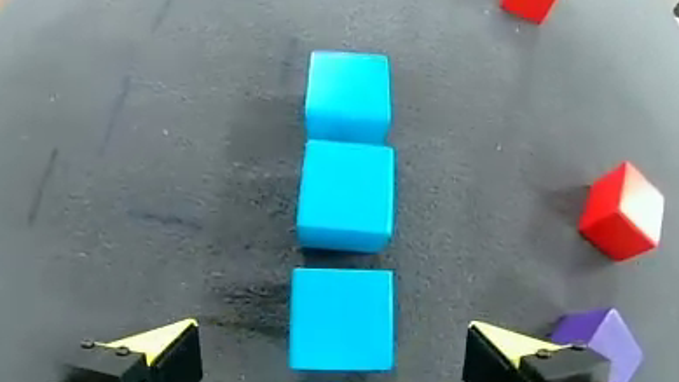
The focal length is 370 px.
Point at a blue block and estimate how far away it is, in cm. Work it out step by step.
Location: (342, 307)
Edge pixels: (290, 320), (393, 320)
Size in the image = 393 - 290 = 103 px
True size ≈ 3.0 cm
Depth = focal length * true size / size in the image = 370 * 3.0 / 103 = 10.8 cm
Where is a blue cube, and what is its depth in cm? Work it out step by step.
Location: (346, 84)
Edge pixels: (306, 98), (390, 98)
Size in the image = 390 - 306 = 84 px
True size ≈ 3.1 cm
Depth = focal length * true size / size in the image = 370 * 3.1 / 84 = 13.7 cm
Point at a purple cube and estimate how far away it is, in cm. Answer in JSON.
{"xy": [599, 328], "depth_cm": 10.0}
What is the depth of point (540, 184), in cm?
15.3
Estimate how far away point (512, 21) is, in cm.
19.3
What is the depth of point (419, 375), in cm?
12.3
